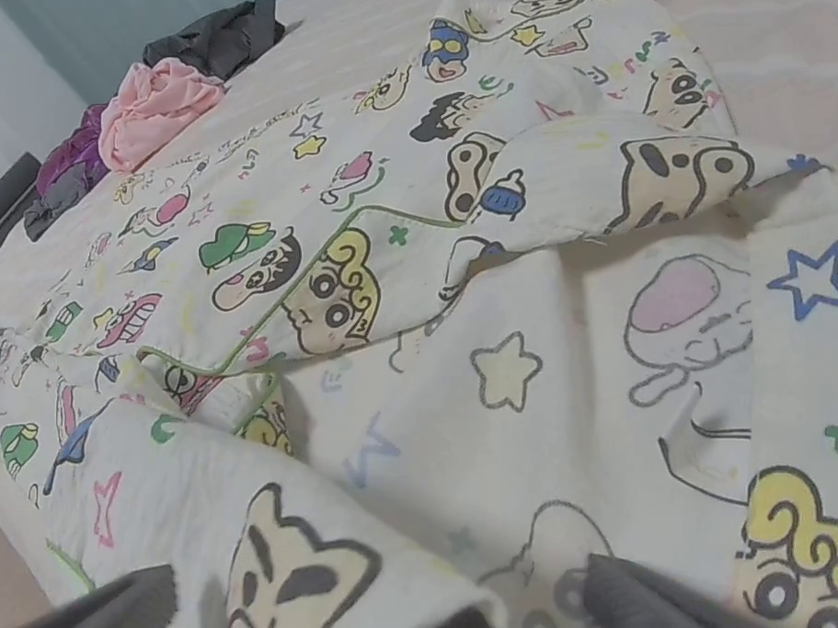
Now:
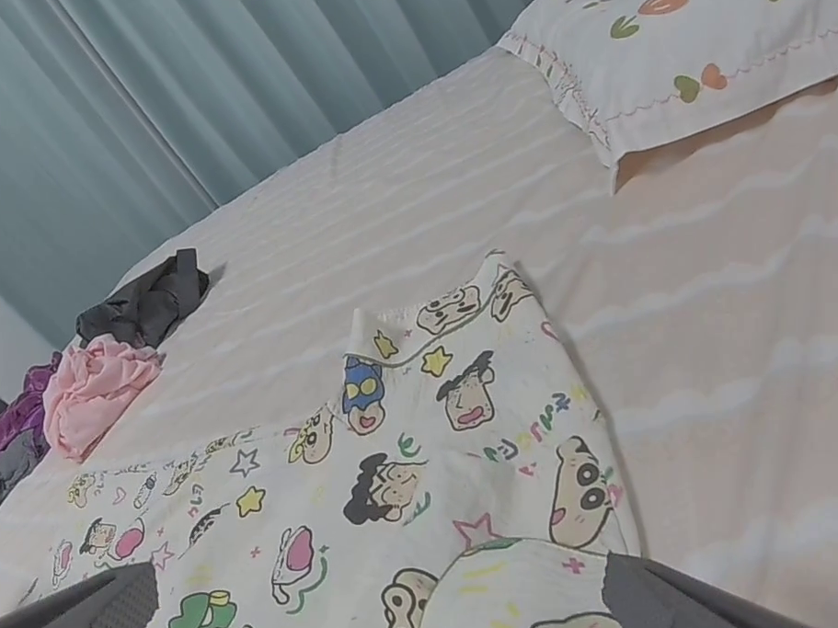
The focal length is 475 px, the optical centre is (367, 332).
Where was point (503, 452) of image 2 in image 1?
[593, 77]
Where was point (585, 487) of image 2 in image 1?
[681, 92]
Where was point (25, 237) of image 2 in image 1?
[92, 14]
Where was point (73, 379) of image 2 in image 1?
[134, 96]
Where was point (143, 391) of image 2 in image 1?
[204, 113]
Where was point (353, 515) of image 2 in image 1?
[420, 135]
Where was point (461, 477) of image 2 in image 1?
[547, 78]
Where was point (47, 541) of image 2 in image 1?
[86, 239]
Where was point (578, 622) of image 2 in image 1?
[677, 140]
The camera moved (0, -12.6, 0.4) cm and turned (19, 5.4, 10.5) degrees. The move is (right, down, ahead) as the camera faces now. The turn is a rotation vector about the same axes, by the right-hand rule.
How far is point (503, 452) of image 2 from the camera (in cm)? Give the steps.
Match in image 1: (593, 77)
Lens distortion: too large to triangulate
Depth ≈ 23.2 cm
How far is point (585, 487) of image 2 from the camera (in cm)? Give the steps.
Match in image 1: (681, 92)
Lens distortion: too large to triangulate
Depth ≈ 19.2 cm
